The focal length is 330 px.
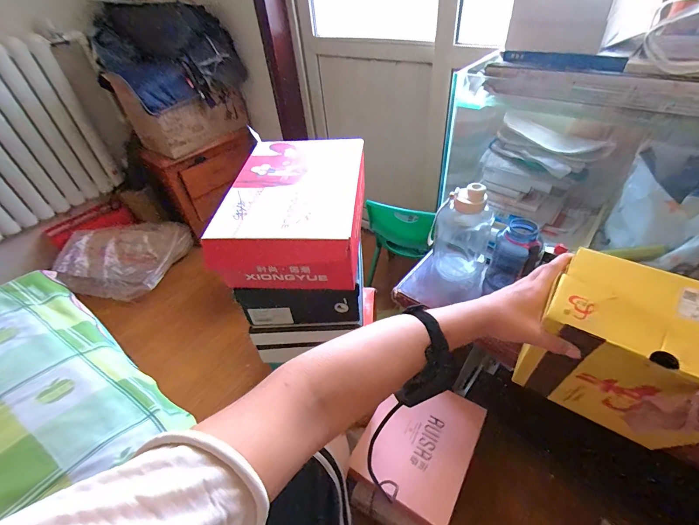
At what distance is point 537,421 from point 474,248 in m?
0.590

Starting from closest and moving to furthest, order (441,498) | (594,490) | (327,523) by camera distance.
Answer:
(327,523) < (441,498) < (594,490)

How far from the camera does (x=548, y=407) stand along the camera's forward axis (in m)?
0.974

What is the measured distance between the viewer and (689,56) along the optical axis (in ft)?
1.707

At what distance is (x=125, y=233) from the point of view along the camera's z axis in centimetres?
148.5

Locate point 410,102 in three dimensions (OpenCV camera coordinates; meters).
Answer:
(0.241, -0.638, 1.333)

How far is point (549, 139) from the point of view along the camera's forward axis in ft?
2.769

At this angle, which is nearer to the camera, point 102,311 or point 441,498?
point 441,498

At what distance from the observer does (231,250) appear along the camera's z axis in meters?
0.521

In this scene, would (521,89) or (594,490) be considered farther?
(594,490)

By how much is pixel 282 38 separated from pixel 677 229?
4.932ft

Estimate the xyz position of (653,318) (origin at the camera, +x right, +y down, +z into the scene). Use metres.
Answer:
(0.324, 0.060, 0.357)

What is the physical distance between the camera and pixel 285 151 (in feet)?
2.296

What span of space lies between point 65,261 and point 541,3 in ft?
5.924

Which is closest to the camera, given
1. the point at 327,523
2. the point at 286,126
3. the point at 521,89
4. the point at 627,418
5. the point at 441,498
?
the point at 327,523

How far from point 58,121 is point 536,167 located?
1.750m

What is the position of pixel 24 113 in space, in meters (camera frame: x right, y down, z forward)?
(-1.142, -0.525, 1.177)

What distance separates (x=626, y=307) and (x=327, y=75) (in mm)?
1458

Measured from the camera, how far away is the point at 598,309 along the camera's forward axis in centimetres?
38.0

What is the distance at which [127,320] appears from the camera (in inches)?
56.84

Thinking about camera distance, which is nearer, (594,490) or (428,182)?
(594,490)

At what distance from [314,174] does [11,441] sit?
789 mm

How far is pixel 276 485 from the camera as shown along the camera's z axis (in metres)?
0.254
